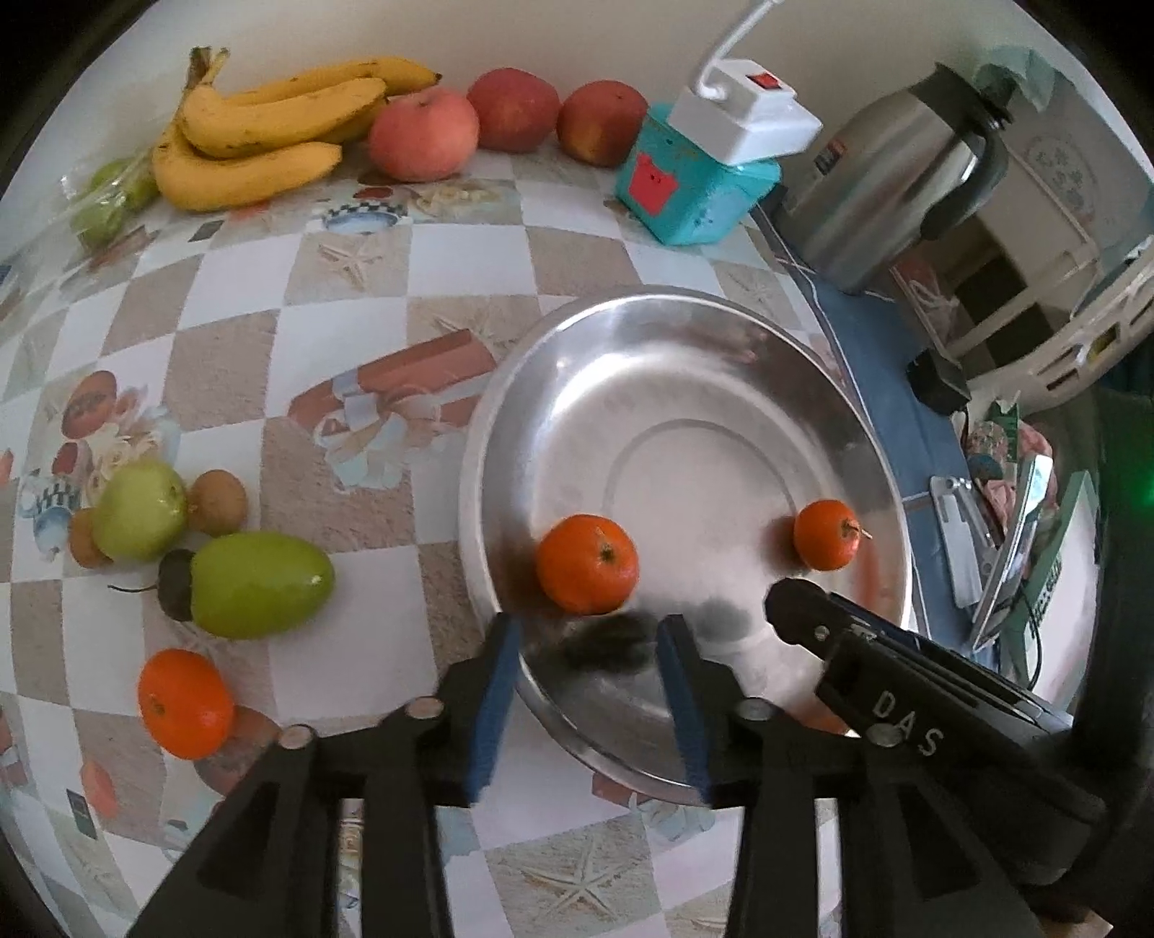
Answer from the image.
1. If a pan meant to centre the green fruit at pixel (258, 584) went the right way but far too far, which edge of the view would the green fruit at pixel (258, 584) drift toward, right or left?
right
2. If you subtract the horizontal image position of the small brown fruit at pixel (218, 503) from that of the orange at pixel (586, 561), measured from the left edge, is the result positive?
yes
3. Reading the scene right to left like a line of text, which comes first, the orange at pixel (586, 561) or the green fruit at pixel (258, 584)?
the orange
